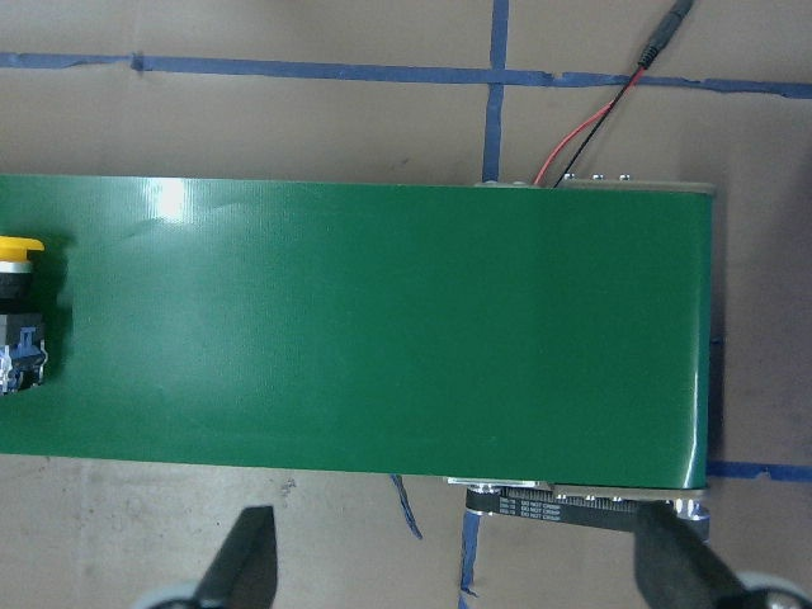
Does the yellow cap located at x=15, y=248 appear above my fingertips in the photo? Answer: Yes.
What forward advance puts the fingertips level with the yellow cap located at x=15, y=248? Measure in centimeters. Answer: The yellow cap located at x=15, y=248 is 15.2 cm ahead.
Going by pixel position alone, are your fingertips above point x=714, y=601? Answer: Yes.
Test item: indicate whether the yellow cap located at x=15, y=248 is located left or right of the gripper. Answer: I'd say left.
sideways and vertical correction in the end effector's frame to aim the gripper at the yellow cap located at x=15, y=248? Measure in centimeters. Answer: Move the gripper 21.6 cm left and 7.0 cm up.
